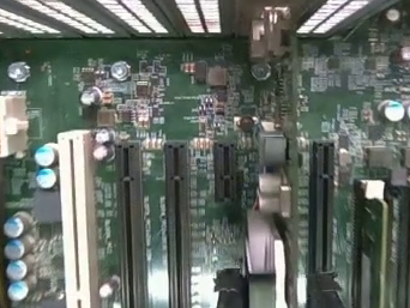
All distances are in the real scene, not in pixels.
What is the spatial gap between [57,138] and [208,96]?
62 millimetres

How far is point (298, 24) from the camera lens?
0.16m

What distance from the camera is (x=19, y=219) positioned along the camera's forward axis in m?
0.20

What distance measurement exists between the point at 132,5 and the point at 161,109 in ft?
0.24

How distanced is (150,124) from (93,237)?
5.3 cm

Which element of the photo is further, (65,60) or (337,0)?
(65,60)

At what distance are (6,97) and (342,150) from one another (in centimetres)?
13.5

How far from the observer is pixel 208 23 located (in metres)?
0.16

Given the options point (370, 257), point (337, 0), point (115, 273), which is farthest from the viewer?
point (115, 273)

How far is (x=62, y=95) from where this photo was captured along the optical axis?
202mm

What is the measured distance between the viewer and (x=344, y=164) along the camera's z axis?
0.20 metres

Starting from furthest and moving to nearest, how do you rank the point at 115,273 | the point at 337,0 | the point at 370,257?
the point at 115,273 → the point at 370,257 → the point at 337,0

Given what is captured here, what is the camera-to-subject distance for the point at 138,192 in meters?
0.20

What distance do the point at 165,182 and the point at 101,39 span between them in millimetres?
65

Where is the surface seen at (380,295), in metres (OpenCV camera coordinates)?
(0.071, 0.057, 0.185)

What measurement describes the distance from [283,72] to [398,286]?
107mm

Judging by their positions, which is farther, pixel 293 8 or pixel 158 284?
pixel 158 284

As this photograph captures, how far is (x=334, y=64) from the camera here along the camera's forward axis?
19.5 centimetres

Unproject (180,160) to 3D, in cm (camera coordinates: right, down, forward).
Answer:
(-1.0, 0.3, 20.2)

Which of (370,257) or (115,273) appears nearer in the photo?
(370,257)

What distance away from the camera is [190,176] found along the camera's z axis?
203mm

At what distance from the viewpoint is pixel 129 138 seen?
20.2 centimetres

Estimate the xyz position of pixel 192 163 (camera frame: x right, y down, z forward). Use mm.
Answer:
(-5, 4, 202)
